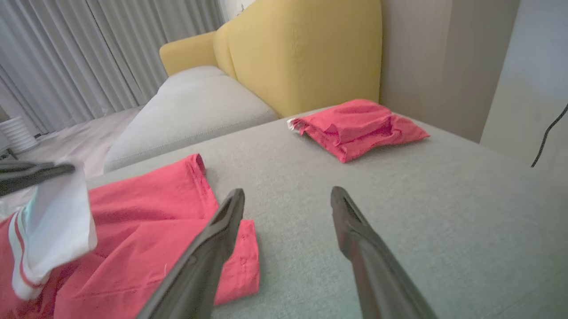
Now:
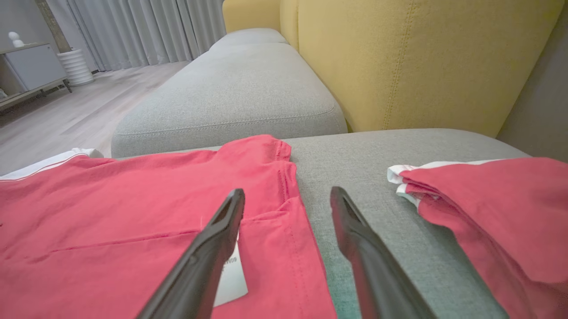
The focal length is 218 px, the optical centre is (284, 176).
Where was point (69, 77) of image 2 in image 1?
[13, 145]
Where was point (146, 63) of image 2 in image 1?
[91, 117]
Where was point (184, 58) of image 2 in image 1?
[130, 105]
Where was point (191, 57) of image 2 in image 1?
[136, 104]
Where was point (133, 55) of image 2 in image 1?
[76, 112]
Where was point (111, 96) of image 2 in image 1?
[64, 154]
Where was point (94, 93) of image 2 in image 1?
[44, 155]
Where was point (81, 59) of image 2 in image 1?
[22, 125]
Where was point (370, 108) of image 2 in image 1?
[291, 105]
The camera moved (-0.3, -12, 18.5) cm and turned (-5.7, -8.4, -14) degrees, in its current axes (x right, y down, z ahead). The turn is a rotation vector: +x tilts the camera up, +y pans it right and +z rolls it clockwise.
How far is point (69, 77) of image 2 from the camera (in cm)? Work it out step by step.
Match in image 1: (13, 145)
Lens distortion: too large to triangulate
Depth by eye: about 233.7 cm
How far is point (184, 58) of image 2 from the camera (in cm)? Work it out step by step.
Match in image 1: (130, 105)
Lens distortion: small
With the camera's turn undone = (130, 105) rotated by (5.7, 8.4, 14) degrees = (191, 57)
Shift in x = 191 - 184 = 7 px, too small to triangulate
Depth by eye: about 307.8 cm
